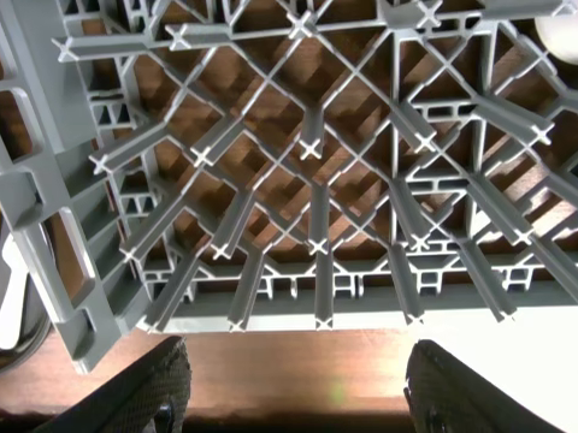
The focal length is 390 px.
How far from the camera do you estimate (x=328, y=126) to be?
26.0 cm

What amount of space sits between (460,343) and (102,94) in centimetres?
34.7

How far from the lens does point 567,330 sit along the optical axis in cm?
32.6

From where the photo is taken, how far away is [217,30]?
0.699ft

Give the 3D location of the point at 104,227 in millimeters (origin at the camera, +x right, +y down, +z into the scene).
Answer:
(-131, 8, 279)

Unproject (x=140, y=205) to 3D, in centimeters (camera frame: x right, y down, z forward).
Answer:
(-11.0, -0.9, 29.2)

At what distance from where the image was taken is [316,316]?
235 millimetres

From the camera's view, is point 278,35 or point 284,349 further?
point 284,349

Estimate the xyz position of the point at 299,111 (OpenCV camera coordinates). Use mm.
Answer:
(7, -72, 268)

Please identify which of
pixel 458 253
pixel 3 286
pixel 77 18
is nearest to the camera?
pixel 77 18

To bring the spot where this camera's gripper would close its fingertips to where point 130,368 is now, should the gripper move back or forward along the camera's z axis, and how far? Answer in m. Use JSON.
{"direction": "back", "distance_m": 0.020}

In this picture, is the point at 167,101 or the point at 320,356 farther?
the point at 320,356

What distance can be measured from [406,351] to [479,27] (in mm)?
268

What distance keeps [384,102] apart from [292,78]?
0.064m

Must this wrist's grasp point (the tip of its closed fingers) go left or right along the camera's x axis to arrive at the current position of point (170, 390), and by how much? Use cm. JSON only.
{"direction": "left", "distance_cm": 2.7}

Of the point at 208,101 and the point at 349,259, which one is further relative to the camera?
the point at 349,259

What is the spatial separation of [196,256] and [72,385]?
244 millimetres

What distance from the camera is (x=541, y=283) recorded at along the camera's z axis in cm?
30.6

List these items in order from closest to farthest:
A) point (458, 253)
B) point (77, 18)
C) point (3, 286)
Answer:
1. point (77, 18)
2. point (458, 253)
3. point (3, 286)

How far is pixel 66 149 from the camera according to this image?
242 mm

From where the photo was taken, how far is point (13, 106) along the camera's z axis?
0.951 feet

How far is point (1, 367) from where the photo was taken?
399 millimetres

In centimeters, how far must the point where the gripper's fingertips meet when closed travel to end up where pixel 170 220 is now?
19.3

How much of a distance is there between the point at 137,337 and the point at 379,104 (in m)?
0.306

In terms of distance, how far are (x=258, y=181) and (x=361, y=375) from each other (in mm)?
221

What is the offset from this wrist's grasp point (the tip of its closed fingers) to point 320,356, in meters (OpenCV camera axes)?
(0.028, 0.097, 0.272)

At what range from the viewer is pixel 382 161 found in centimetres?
27.6
